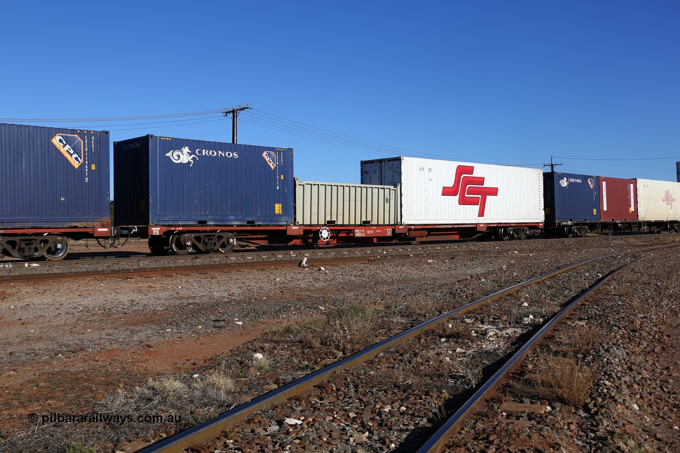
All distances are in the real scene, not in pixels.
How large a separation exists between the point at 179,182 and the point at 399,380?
1386 cm

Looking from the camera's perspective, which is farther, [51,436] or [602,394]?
[602,394]

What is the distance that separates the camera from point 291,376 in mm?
5043

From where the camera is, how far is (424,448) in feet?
10.4

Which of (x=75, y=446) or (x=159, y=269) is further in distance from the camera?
(x=159, y=269)

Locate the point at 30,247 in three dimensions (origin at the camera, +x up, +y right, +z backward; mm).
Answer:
(-586, -8550, -14594)

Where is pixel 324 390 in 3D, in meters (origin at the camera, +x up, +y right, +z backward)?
(-1.41, -0.14, -4.56)

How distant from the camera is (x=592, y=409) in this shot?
4145 mm

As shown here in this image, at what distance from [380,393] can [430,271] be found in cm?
1064

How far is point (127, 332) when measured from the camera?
7117mm

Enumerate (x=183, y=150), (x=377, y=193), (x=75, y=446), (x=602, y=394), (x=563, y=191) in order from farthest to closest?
(x=563, y=191)
(x=377, y=193)
(x=183, y=150)
(x=602, y=394)
(x=75, y=446)

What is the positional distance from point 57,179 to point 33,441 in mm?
13206

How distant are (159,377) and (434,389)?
2.54 metres

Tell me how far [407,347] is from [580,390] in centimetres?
206

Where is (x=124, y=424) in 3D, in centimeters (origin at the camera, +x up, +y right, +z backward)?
(-140, -153, -375)

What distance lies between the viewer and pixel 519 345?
618 centimetres

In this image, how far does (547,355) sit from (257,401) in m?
3.29

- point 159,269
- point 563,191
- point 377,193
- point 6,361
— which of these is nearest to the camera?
point 6,361

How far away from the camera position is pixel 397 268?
1550 centimetres

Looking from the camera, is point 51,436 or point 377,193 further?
point 377,193

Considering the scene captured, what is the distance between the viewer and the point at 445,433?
3.40 metres

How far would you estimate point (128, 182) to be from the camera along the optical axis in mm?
17469

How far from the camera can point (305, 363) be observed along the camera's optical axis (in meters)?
5.48
